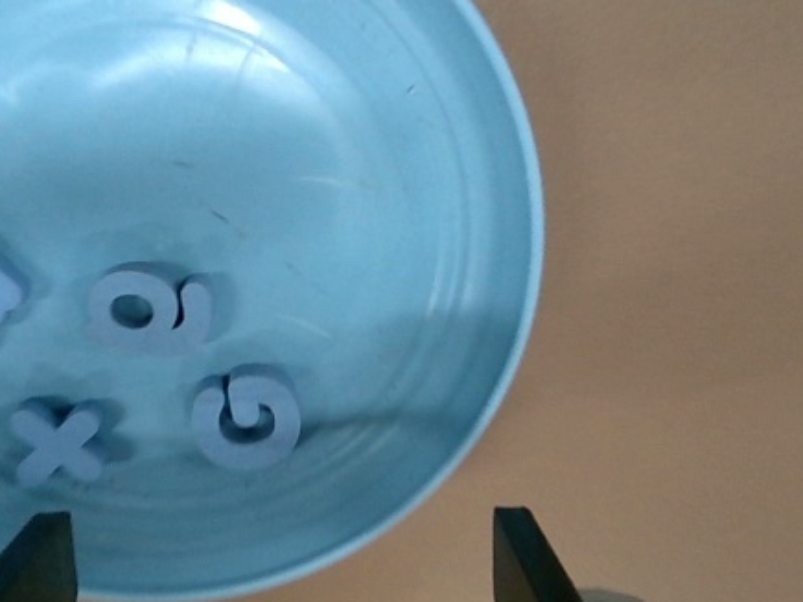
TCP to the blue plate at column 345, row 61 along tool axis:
30 mm
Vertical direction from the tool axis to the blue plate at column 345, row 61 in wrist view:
Up
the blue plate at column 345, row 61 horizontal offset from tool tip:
Right 15 mm
